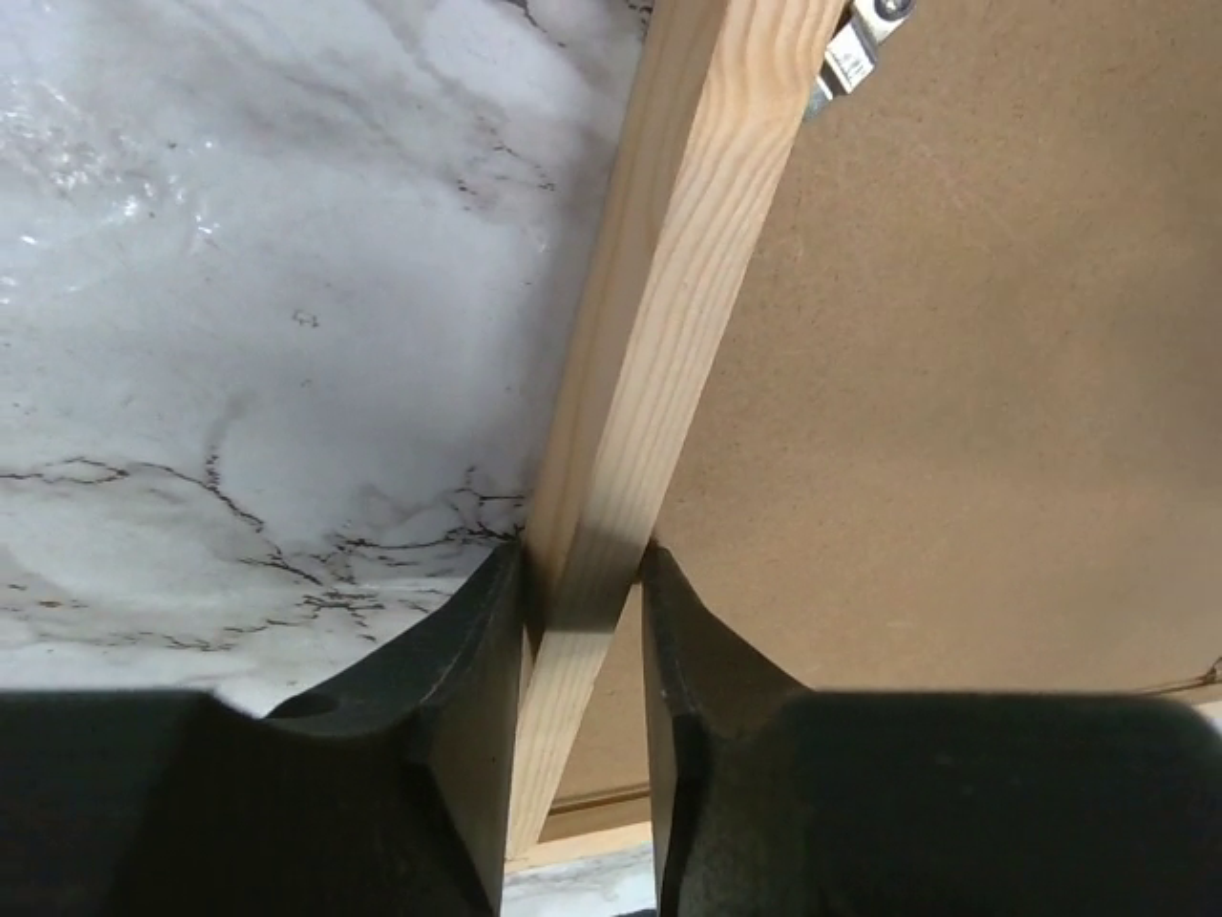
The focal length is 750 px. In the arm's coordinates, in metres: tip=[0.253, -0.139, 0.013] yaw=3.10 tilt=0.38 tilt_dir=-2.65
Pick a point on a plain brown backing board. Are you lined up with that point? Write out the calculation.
Plain brown backing board: at (948, 482)
Where the gripper would land: (583, 562)
Error right in the picture ≈ 0.083 m
Error up in the picture ≈ 0.001 m
Picture right, in the arm's axes = (cos(yaw), sin(yaw)) = (cos(3.10), sin(3.10)) = (-0.999, 0.042)
Picture up, in the arm's axes = (-sin(yaw), cos(yaw)) = (-0.042, -0.999)
Move = error right × picture right + error up × picture up = 0.083 × (-0.999, 0.042) + 0.001 × (-0.042, -0.999) = (-0.083, 0.002) m
New position = tip + move = (0.253, -0.139) + (-0.083, 0.002) = (0.170, -0.137) m
Distance to move = √((-0.083)² + 0.002²) = 0.083 m
Lined up (within 0.02 m)? 0.083 ≥ 0.02, so no
